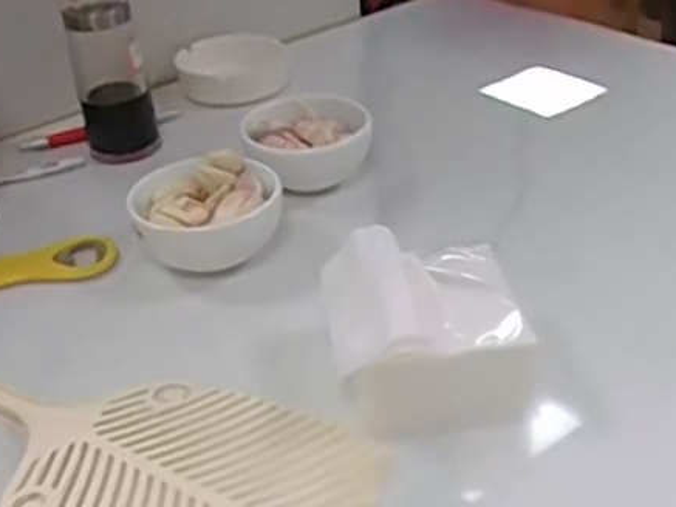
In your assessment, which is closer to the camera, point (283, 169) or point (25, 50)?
point (283, 169)

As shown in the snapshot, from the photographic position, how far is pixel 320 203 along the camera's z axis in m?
0.684

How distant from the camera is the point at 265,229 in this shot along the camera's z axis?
23.41 inches

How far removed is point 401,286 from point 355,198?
0.776 feet

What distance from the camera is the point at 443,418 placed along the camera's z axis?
0.460m

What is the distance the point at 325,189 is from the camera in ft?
2.244

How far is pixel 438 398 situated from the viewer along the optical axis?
0.454 m

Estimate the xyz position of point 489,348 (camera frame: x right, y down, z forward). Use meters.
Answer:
(0.073, 0.046, 0.445)

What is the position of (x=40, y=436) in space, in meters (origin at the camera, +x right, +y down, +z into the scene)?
(-0.152, 0.094, 0.475)

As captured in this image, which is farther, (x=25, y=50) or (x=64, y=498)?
(x=25, y=50)

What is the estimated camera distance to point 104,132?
75.6cm

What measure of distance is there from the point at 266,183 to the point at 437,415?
22.2 cm

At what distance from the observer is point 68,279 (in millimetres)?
623

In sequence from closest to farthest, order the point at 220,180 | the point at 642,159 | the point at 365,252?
the point at 365,252
the point at 220,180
the point at 642,159

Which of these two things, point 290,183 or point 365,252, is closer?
point 365,252

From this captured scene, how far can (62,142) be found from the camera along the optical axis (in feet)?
2.578

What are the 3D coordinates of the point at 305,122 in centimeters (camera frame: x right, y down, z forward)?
(-2.4, -9.8, 69.3)

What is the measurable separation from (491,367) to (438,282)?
0.057m

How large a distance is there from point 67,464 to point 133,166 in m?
0.355

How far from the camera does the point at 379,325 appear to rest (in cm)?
44.6

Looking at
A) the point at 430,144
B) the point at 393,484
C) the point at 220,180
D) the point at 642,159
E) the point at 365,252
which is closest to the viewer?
the point at 393,484

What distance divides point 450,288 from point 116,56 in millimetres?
384

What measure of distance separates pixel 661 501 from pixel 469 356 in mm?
109
